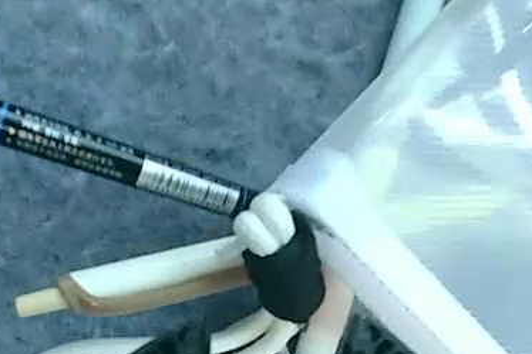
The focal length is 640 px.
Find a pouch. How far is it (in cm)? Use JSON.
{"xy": [525, 201], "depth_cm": 19.9}
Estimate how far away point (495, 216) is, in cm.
19.7
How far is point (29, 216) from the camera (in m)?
0.188
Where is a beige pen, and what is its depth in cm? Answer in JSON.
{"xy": [142, 286], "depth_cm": 15.3}
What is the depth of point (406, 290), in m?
0.153
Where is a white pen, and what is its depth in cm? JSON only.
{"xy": [418, 2], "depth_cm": 20.1}
